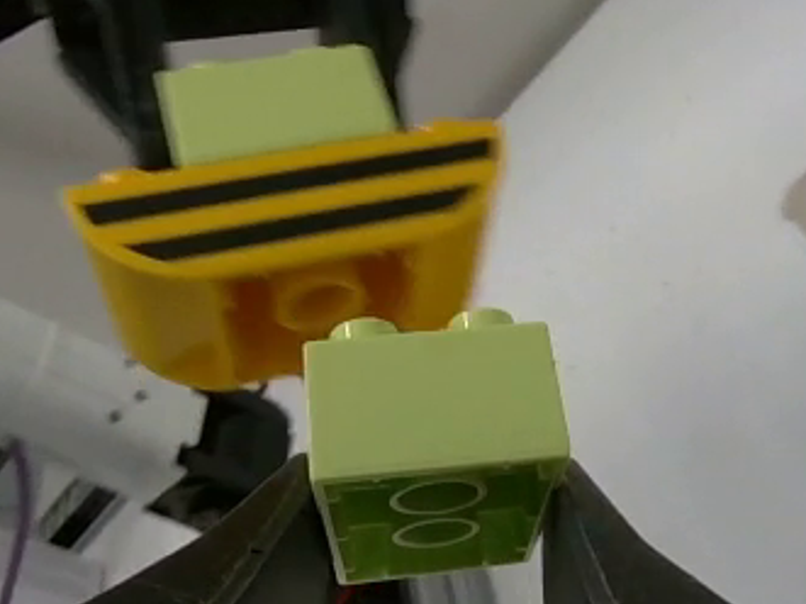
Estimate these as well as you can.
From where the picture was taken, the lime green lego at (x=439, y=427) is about 119 mm away.
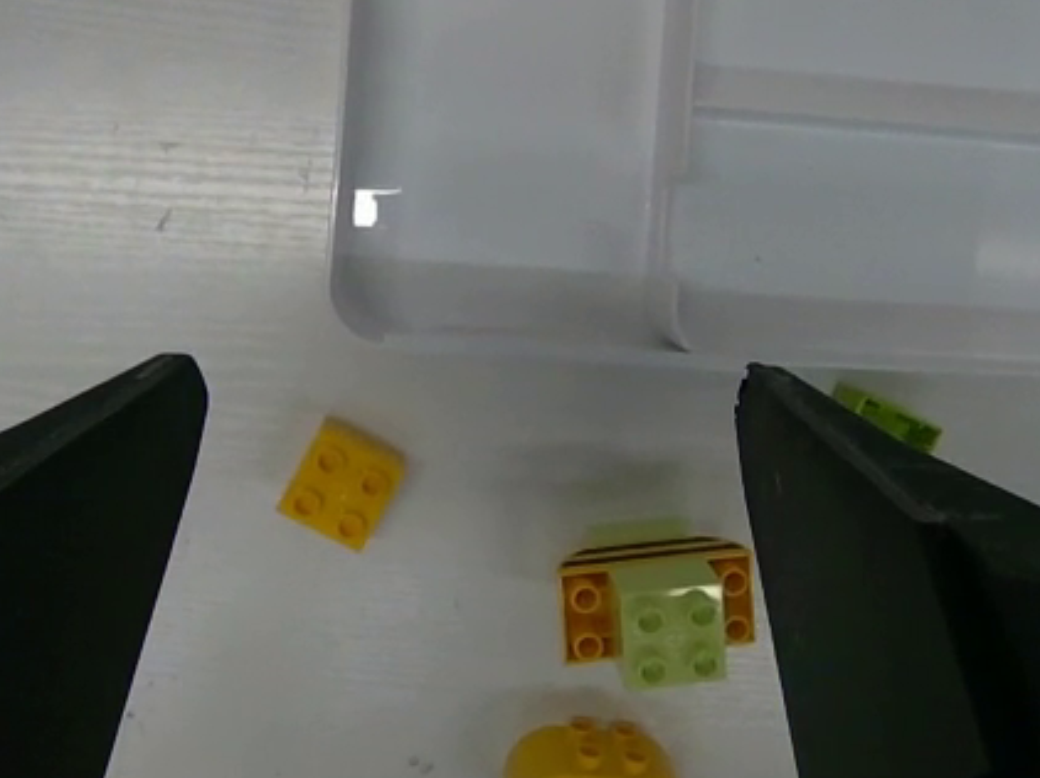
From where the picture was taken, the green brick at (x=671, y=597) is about 289 mm away.
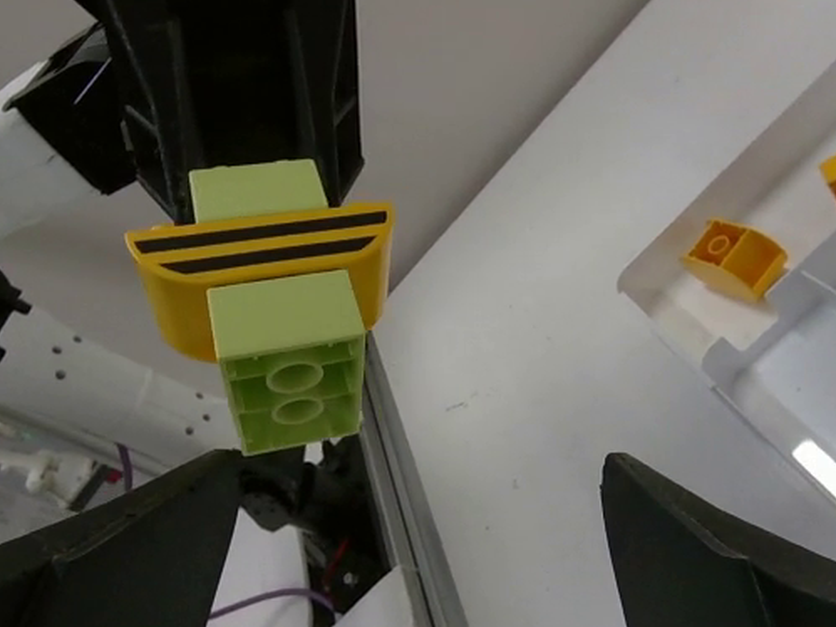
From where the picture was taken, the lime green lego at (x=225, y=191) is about 163 mm away.
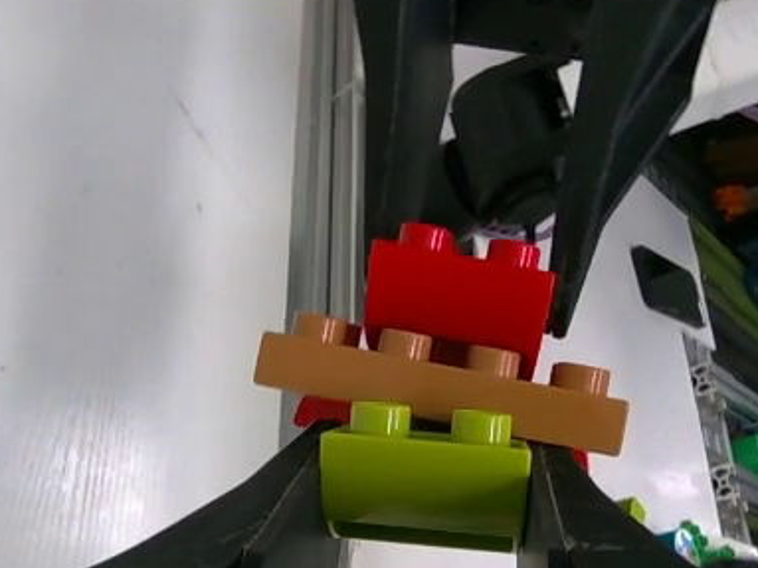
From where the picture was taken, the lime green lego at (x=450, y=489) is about 123 mm away.
